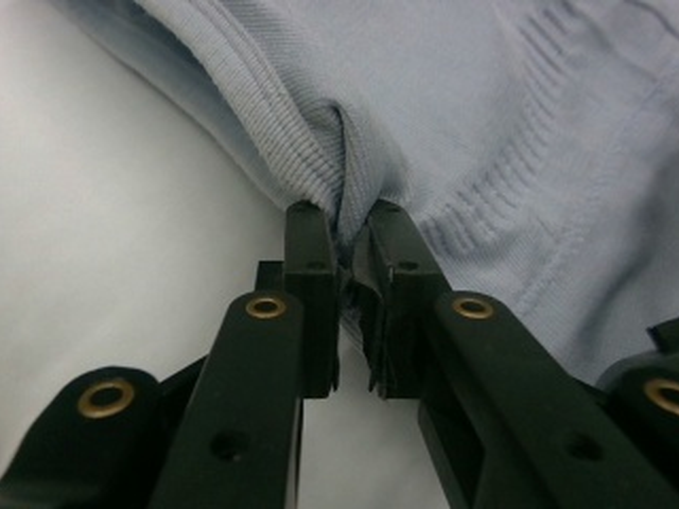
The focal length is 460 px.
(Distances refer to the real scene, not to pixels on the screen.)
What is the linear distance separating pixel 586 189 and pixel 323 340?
11.1 centimetres

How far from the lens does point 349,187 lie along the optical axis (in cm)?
10.5

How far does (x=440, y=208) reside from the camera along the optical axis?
0.414 ft

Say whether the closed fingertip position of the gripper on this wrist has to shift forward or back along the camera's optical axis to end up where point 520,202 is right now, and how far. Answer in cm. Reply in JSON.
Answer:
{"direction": "forward", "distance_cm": 2.9}

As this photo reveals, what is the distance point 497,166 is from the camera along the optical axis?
145mm

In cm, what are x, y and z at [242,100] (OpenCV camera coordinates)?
(-2.3, -3.7, 10.8)

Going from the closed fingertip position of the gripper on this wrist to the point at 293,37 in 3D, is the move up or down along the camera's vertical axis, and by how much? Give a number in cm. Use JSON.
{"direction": "up", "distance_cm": 5.8}

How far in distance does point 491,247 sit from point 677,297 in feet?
0.17

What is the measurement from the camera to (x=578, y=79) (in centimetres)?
17.9

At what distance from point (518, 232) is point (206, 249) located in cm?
9.4

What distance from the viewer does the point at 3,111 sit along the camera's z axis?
16.5 cm

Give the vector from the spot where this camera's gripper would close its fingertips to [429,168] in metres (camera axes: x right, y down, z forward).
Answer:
(0.023, -0.026, 0.020)

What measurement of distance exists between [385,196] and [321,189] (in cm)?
1.8

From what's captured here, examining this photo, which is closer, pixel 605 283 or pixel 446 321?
pixel 446 321

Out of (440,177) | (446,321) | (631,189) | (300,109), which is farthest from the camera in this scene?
(631,189)

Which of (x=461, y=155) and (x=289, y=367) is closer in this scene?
(x=289, y=367)

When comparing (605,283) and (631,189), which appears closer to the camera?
(605,283)

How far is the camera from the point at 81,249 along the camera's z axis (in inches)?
5.49

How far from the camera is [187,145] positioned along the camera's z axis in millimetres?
164

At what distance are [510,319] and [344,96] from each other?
0.06m

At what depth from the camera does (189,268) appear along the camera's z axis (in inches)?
5.50

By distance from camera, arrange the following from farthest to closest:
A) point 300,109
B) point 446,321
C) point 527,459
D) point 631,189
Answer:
point 631,189, point 300,109, point 446,321, point 527,459

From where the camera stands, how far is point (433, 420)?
0.259ft

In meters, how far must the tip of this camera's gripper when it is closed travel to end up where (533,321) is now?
0.05

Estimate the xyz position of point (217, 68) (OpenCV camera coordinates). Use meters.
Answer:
(-0.030, -0.046, 0.111)

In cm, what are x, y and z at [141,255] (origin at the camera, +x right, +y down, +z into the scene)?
(-6.2, 0.0, 14.0)
